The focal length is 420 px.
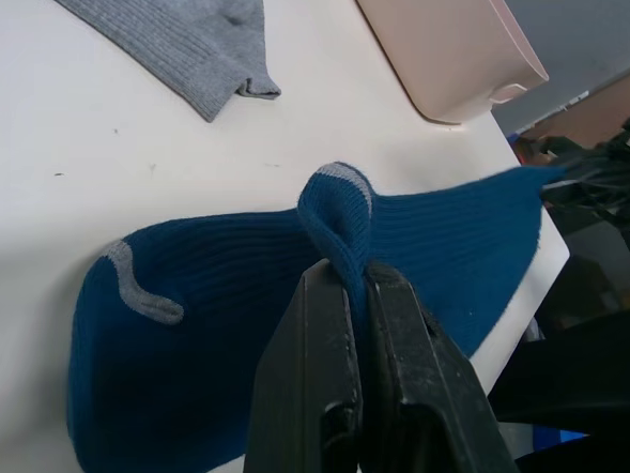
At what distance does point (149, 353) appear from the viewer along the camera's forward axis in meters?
0.114

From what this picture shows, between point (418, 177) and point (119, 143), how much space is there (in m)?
0.255

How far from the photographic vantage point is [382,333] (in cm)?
6.6

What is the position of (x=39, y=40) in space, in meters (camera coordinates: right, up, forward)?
(-0.099, 0.070, 0.147)

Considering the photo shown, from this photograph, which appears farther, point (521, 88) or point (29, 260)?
point (521, 88)

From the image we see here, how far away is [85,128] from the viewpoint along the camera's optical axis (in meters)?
0.146

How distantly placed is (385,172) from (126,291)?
226 millimetres

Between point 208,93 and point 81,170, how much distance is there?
7.1 cm

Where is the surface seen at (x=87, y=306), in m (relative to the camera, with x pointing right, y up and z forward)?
(-0.060, -0.019, 0.110)

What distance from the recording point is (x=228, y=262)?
13.6 centimetres

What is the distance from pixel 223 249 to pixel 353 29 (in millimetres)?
323

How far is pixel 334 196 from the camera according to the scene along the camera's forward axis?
4.16 inches

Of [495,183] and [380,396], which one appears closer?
[380,396]

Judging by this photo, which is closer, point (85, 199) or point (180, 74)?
point (85, 199)

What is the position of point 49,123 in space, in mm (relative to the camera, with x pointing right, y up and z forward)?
(-89, 38, 138)

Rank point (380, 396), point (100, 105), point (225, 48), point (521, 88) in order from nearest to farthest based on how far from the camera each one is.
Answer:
point (380, 396) < point (100, 105) < point (225, 48) < point (521, 88)

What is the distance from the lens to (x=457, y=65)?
1.256ft

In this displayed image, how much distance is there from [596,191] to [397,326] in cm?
20.9

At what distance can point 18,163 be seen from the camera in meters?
0.125

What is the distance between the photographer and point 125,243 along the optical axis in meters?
0.122

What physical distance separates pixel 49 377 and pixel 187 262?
0.153ft

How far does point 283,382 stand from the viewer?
6.0 centimetres

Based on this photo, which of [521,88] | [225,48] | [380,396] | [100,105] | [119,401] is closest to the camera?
[380,396]
